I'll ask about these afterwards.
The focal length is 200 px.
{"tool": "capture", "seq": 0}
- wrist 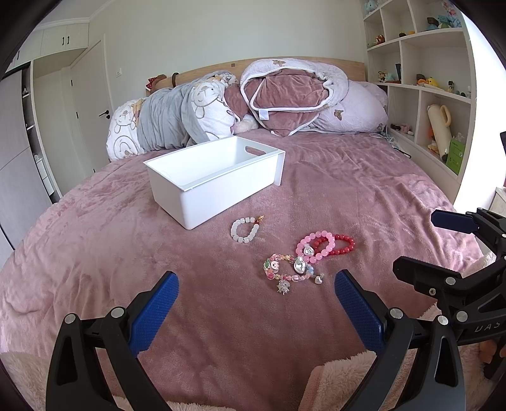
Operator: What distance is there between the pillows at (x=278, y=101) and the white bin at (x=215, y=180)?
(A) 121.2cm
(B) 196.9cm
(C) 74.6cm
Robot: C
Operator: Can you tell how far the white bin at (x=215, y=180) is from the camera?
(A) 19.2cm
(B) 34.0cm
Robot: B
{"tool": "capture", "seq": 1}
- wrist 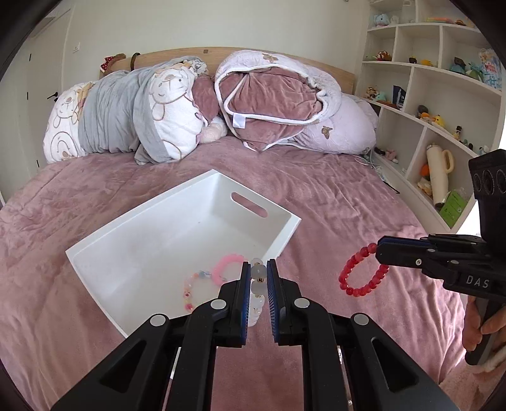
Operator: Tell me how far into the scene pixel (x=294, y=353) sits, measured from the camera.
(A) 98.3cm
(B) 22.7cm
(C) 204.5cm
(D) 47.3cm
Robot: B
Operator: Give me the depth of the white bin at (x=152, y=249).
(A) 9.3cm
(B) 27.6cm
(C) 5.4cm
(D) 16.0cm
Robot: B
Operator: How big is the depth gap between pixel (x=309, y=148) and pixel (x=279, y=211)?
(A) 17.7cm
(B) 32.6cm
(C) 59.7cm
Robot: C
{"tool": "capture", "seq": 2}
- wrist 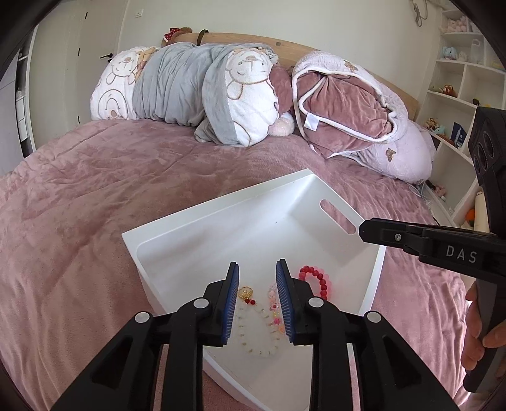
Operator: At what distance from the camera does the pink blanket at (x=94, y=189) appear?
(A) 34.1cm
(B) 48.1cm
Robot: A
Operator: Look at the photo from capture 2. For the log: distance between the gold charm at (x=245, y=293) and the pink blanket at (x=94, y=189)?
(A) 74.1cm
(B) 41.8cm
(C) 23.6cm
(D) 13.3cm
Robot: B
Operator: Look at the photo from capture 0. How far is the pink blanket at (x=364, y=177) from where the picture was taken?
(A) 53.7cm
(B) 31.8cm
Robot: A
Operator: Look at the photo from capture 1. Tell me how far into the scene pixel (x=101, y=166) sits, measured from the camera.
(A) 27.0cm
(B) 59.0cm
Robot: B
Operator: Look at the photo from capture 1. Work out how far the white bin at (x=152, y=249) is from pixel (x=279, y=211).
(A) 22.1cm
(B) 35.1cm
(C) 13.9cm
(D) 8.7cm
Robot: A
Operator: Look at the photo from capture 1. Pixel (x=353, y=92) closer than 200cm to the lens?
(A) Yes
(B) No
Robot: A
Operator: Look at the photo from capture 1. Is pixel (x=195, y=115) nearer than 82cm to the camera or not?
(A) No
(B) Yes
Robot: B
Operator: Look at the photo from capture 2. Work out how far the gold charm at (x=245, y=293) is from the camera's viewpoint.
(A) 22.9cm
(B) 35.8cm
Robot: A
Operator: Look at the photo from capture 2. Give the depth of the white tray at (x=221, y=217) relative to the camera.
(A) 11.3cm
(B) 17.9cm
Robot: B
